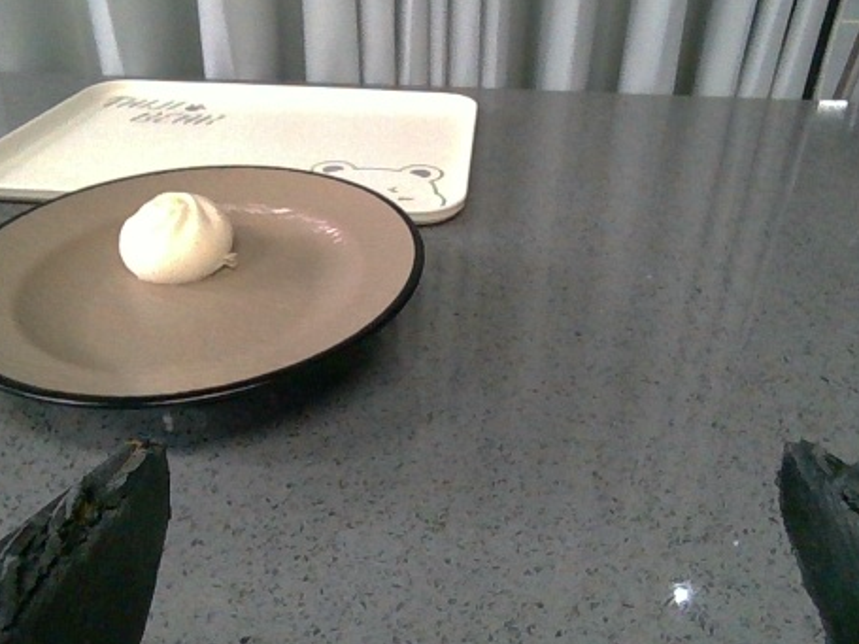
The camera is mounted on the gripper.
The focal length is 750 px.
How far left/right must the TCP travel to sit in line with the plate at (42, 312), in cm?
Probably 17.6 centimetres left.
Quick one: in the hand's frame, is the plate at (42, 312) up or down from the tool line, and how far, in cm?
It's 11.6 centimetres down in the gripper's frame.
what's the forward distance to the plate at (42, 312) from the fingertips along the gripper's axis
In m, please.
About 0.225 metres.
